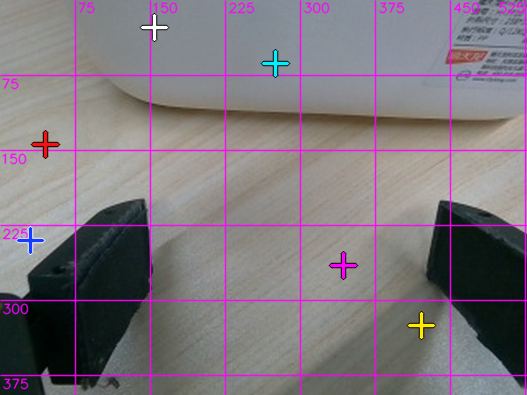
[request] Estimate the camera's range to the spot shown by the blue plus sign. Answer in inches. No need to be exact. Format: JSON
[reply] {"result_in": 5}
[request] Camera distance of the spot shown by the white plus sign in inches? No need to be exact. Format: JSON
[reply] {"result_in": 4}
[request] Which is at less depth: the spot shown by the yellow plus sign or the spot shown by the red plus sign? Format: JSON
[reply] {"result": "spot shown by the yellow plus sign"}
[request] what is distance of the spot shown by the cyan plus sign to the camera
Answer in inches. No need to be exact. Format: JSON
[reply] {"result_in": 5}
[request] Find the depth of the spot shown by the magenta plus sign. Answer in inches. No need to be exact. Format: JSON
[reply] {"result_in": 5}
